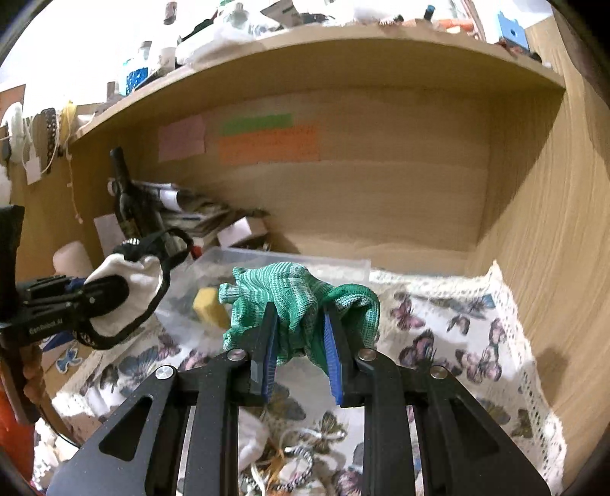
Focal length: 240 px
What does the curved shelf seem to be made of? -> It seems to be made of wood or a wood-look board.
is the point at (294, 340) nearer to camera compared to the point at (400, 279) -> Yes
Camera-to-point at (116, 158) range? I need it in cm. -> 28.8
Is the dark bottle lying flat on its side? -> No, the dark bottle is standing up, leaning slightly.
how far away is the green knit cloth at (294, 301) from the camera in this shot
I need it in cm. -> 11.4
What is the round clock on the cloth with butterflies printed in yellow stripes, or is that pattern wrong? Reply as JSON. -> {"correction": "No round clock or yellow stripes are plain to see; the cloth is white with a butterfly print and a lace edge."}
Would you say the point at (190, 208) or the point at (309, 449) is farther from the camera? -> point at (190, 208)
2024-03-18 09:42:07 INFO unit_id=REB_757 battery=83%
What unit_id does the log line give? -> REB_757
